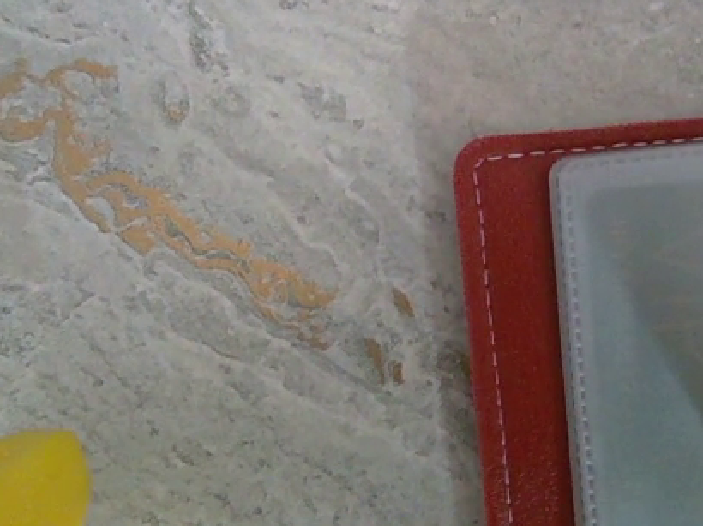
[request] How far is the marble table @ column 196, row 62 from where the picture was taken? Write 'can't see it' for anything that's not in the picture.
[reply] Approx. 0.105 metres
[request] If I'm looking through this camera, how far away is the card holder @ column 513, row 370? Write 'can't see it' for anything that's not in the picture.
[reply] Approx. 0.101 metres
[request] Quick sanity check: point column 38, row 257 more than 0.3 metres out from the camera? Answer yes or no.
[reply] No
